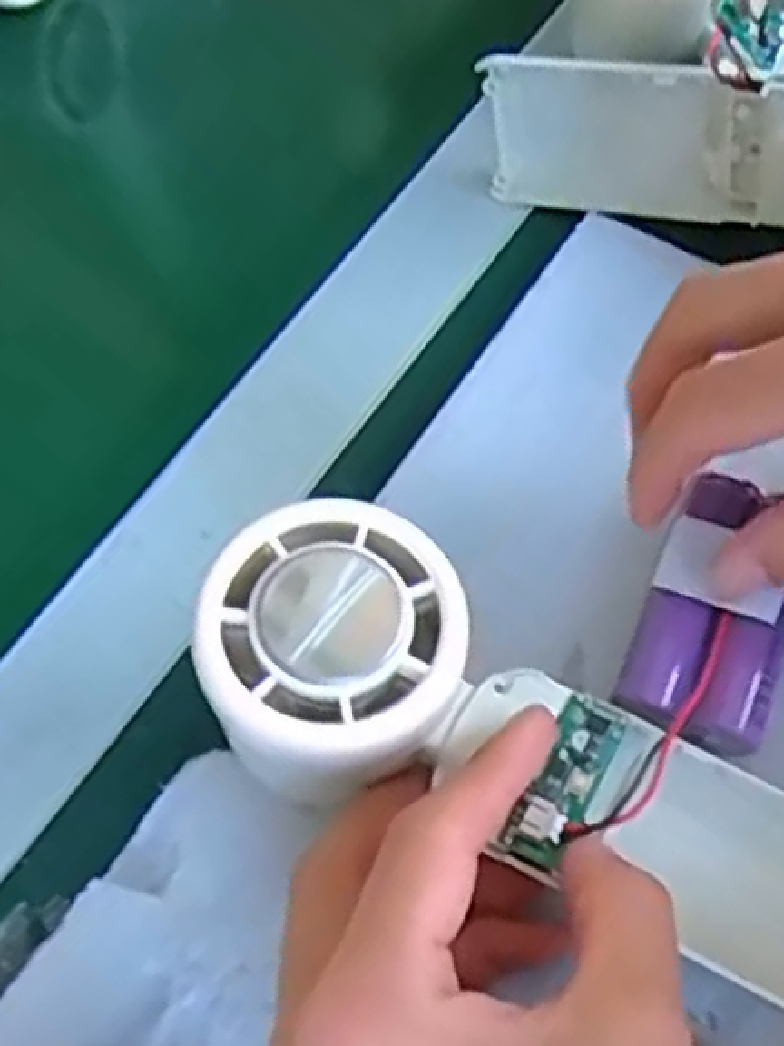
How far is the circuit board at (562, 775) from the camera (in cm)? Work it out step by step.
Edges: (607, 707), (525, 870)
Real span ≈ 4.0 cm
Span in the image = √((607 − 525)² + (870 − 707)²) = 182 px
Focal length ≈ 1120 px
Distance = focal length × real span ÷ span in the image = 1120 × 4.0 ÷ 182 = 24.6 cm
